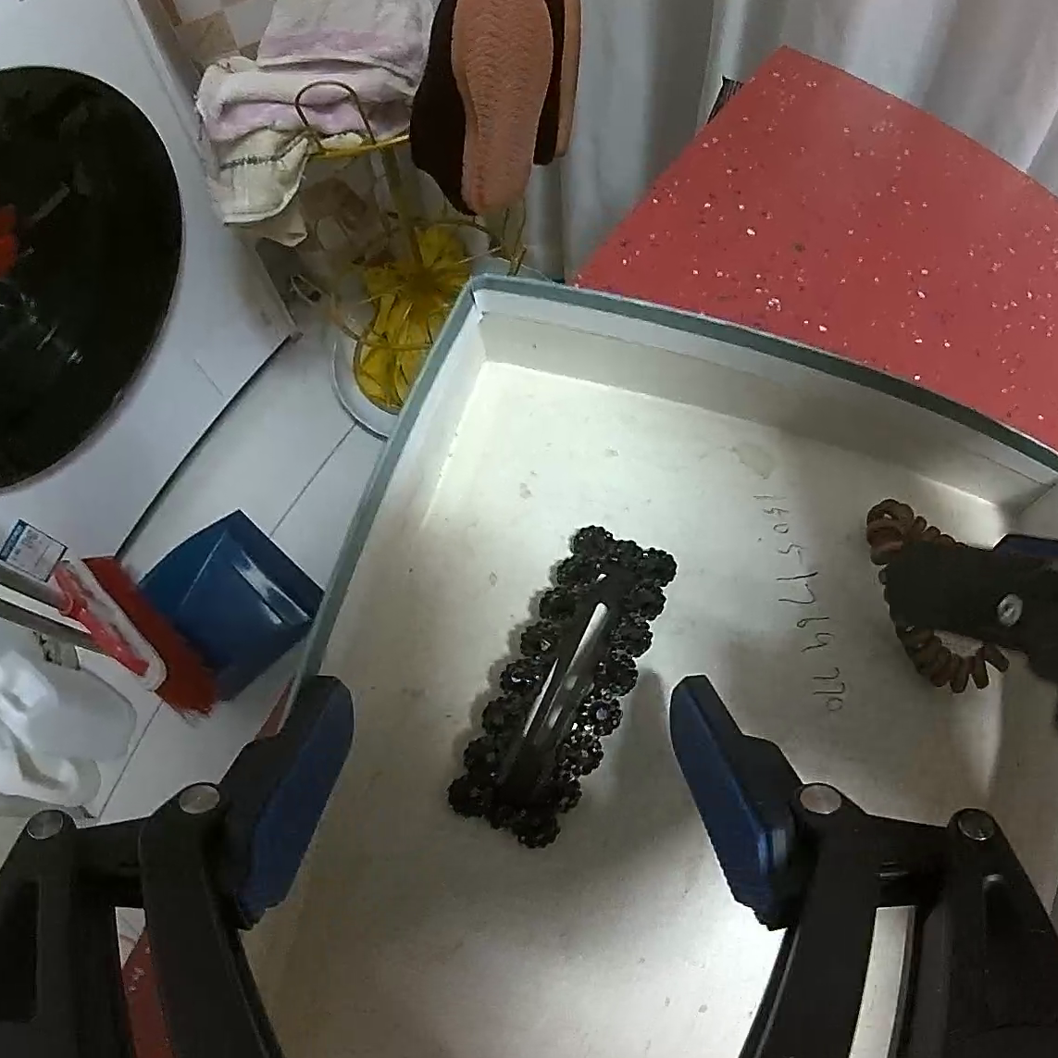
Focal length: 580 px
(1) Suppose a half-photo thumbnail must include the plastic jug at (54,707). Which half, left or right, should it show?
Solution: left
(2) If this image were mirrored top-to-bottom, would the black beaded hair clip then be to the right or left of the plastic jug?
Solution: right
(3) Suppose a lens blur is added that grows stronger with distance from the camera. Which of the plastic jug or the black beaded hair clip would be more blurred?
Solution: the plastic jug
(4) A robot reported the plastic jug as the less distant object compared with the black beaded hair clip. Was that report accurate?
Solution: no
